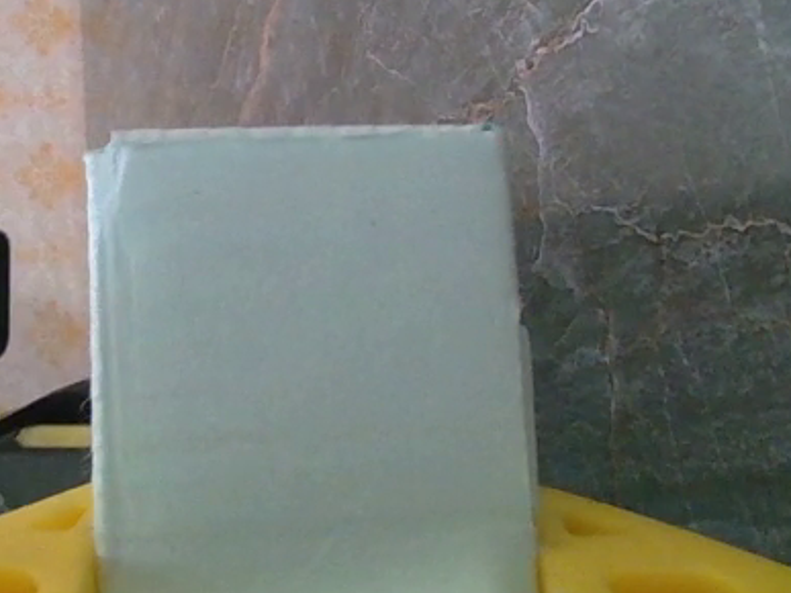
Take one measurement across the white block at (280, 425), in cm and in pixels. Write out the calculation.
Actual size ≈ 3.9 cm
Opposite edges: (95, 430), (527, 420)
Apparent size = sqrt((527 - 95)^2 + (430 - 420)^2) = 432 px
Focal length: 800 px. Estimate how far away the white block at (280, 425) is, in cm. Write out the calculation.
Depth = focal length * actual size / apparent size = 800 * 3.9 / 432 = 7.2 cm
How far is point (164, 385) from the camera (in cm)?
7.3
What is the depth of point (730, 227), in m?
0.13
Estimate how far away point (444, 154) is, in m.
0.08
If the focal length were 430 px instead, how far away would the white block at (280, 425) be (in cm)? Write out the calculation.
Depth = focal length * actual size / apparent size = 430 * 3.9 / 432 = 3.9 cm
